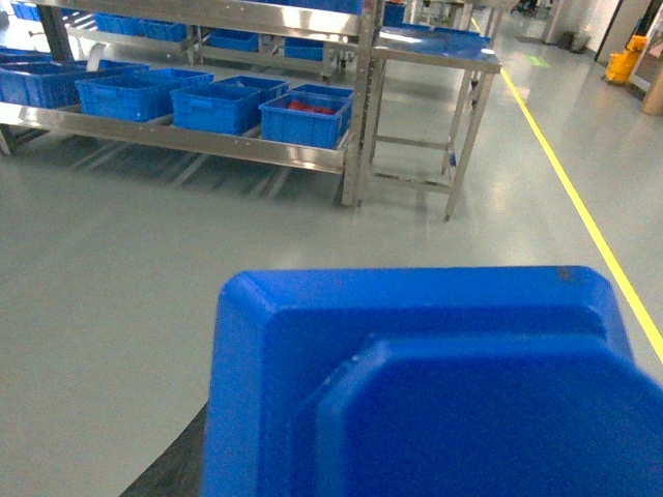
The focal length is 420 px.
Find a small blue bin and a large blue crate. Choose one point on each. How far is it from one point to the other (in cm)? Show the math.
Small blue bin: pixel (127, 97), depth ≈ 187.4 cm
Large blue crate: pixel (212, 108), depth ≈ 190.3 cm
Difference across the image ≈ 37.7 cm
Depth difference = 190.3 - 187.4 = 2.9 cm
Distance = √(difference across the image² + depth difference²) = √(37.7² + 2.9²) = 37.8 cm
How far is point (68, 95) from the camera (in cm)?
202.1
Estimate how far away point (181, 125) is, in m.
1.966
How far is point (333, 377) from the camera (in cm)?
6.5
